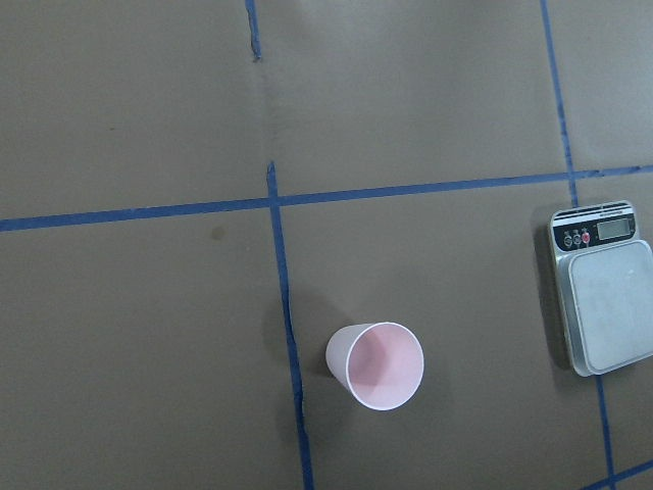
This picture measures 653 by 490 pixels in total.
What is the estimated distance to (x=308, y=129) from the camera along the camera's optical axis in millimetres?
498

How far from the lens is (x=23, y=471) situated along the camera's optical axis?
39.1 centimetres

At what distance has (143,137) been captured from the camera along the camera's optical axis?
44.2 centimetres

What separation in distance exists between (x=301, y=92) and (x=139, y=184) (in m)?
0.190

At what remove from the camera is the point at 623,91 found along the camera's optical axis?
657 mm

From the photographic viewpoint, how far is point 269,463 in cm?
45.8

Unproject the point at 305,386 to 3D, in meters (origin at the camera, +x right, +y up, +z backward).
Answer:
(-0.021, -0.139, -0.476)

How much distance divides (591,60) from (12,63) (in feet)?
2.225

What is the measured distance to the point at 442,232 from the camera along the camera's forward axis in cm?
54.3

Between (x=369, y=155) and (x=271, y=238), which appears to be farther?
(x=369, y=155)

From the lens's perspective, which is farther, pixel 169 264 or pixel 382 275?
pixel 382 275

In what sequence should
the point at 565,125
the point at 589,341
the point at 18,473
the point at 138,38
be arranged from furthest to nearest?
the point at 565,125, the point at 589,341, the point at 138,38, the point at 18,473

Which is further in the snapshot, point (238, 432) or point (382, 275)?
point (382, 275)

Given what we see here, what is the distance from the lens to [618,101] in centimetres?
65.3

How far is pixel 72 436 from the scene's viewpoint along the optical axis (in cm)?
40.5

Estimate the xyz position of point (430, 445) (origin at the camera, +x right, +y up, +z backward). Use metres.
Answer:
(0.112, -0.216, -0.517)

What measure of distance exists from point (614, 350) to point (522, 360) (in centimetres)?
11.6

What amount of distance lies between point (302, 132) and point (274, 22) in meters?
0.117

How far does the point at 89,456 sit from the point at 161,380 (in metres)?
0.084

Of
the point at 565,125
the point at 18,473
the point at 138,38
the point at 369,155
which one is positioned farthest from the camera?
the point at 565,125

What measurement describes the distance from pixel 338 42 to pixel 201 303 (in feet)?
1.028

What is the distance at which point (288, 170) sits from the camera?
0.487 m

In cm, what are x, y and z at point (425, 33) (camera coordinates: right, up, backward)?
(11.6, 25.1, -55.5)
